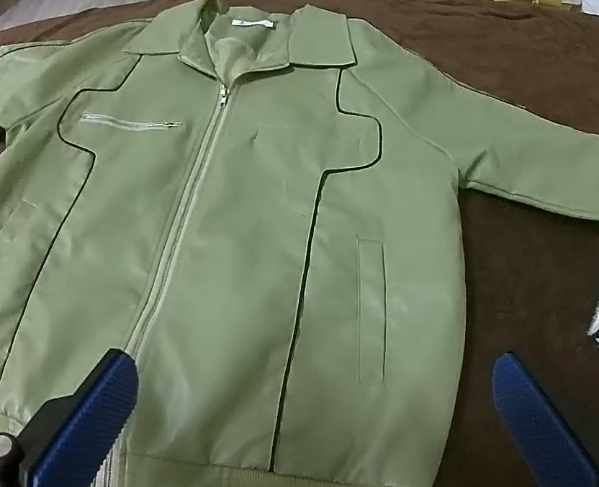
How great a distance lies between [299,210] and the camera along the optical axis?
1.311 ft

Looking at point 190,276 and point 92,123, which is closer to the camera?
point 190,276

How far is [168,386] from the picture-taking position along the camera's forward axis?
0.979ft

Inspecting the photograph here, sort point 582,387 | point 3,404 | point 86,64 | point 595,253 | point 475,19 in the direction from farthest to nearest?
point 475,19 > point 86,64 > point 595,253 > point 582,387 > point 3,404

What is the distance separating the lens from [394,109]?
18.88 inches

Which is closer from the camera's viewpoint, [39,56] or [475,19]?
[39,56]

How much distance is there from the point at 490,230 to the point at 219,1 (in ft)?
1.638

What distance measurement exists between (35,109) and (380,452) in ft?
1.647

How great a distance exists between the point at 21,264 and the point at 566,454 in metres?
0.409

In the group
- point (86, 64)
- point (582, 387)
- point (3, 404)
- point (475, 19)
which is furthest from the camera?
point (475, 19)

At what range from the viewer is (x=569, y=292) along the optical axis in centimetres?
38.5

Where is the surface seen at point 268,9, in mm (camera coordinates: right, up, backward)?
(-51, 371, -632)

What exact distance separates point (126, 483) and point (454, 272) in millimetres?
301

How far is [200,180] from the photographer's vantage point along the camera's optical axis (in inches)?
16.46

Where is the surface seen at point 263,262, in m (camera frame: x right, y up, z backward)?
(-0.030, -0.016, -0.366)

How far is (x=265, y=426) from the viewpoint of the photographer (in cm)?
29.3

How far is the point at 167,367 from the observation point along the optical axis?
0.307 metres

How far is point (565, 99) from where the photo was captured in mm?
581

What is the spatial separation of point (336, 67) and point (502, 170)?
238 millimetres

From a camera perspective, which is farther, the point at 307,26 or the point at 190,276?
the point at 307,26

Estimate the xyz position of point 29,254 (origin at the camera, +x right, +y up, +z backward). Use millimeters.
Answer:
(-246, -13, -348)

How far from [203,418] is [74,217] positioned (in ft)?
0.736

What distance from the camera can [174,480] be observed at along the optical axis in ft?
0.869
